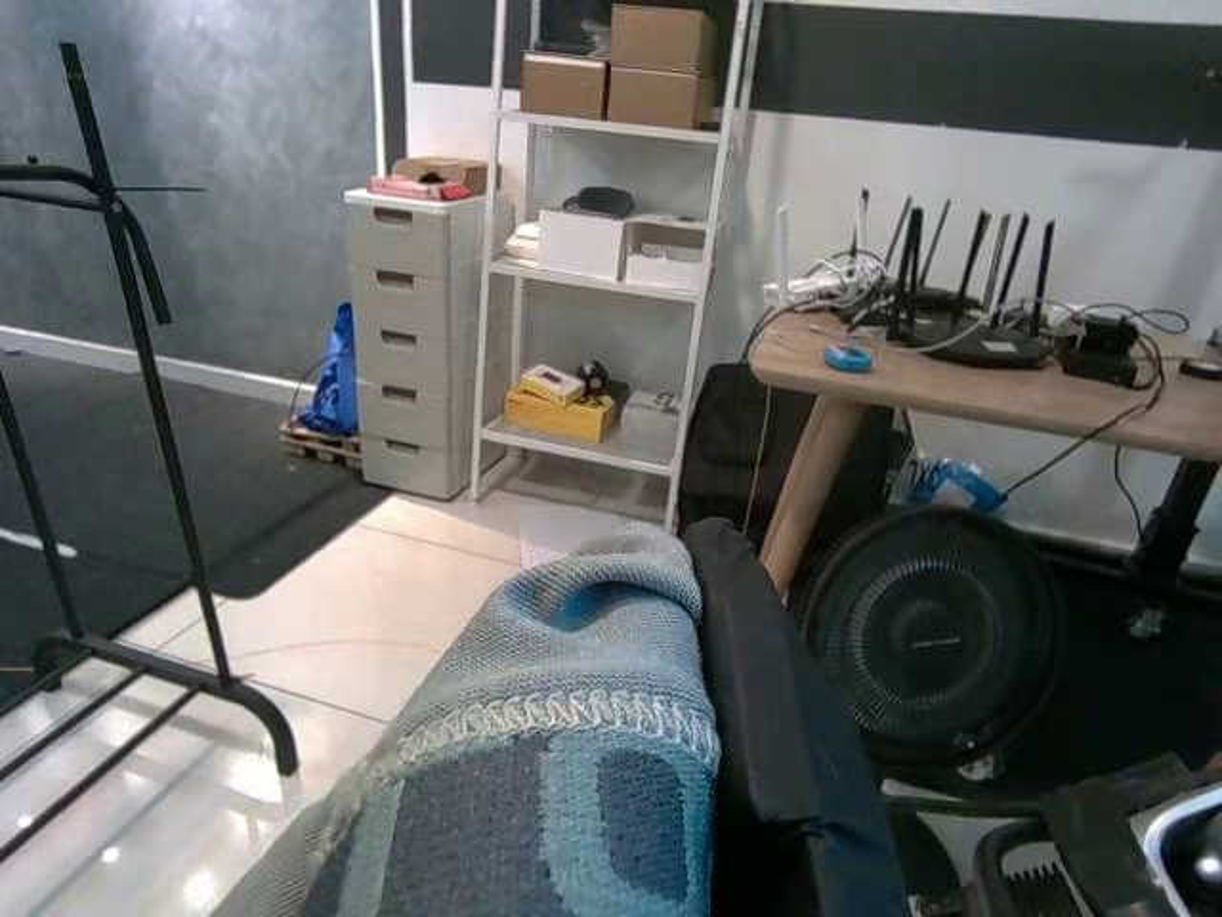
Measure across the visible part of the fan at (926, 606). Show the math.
Physical size ≈ 33.4 cm
Opposite edges: (876, 521), (1005, 740)
Size in the image = √((1005 - 876)² + (740 - 521)²) = 254 px
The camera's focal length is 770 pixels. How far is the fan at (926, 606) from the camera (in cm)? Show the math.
Depth = focal length · physical size / size in the image = 770 · 33.4 / 254 = 101.3 cm
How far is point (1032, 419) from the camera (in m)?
1.000
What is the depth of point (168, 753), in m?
1.149
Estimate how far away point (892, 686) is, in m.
0.988
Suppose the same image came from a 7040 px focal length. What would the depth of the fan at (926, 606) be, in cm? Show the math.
Depth = focal length · physical size / size in the image = 7040 · 33.4 / 254 = 925.7 cm
